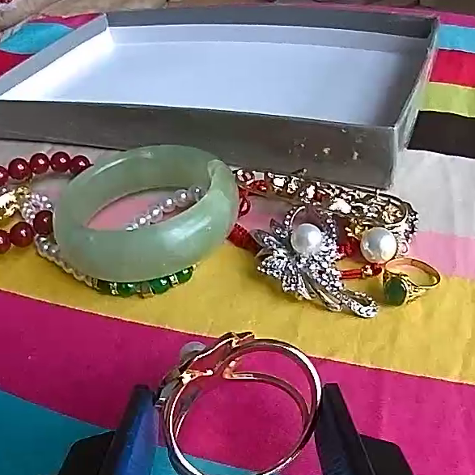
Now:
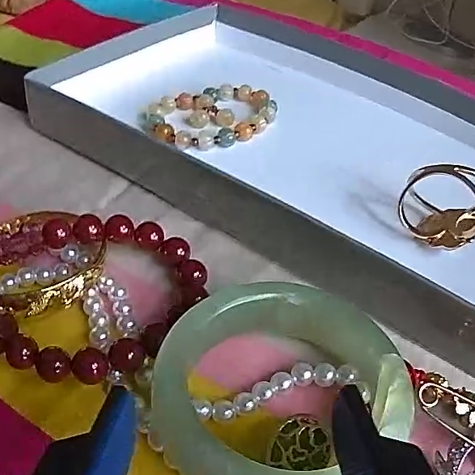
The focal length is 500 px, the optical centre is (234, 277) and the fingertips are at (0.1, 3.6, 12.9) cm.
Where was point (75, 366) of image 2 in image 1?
[13, 238]
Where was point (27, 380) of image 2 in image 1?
out of view
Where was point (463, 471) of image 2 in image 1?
[301, 233]
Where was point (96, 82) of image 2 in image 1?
[23, 92]
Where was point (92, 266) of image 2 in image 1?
[22, 186]
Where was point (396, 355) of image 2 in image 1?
[217, 161]
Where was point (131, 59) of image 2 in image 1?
[46, 70]
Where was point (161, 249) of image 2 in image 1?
[69, 166]
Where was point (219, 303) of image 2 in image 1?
[94, 170]
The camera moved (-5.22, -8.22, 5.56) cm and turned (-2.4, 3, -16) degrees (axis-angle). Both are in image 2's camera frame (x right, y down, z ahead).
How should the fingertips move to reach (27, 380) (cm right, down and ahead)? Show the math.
Same point in image 1: out of view, so can't triangulate
Depth ≈ 15.5 cm
Right of the camera ≈ -7.0 cm
Down from the camera ≈ 3.5 cm
Offset = (right, down, depth) - fingertips = (-7.0, 3.5, 15.5) - (0.1, 3.6, 12.9) = (-7.1, -0.1, 2.6) cm
Between the fingers? no
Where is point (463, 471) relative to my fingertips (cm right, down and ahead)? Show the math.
Same point in image 1: (301, 233)
Lens distortion: too large to triangulate
Depth ≈ 13.5 cm
Right of the camera ≈ 7.1 cm
Down from the camera ≈ 6.0 cm
Offset = (right, down, depth) - fingertips = (7.1, 6.0, 13.5) - (0.1, 3.6, 12.9) = (7.0, 2.4, 0.6) cm
Between the fingers? no
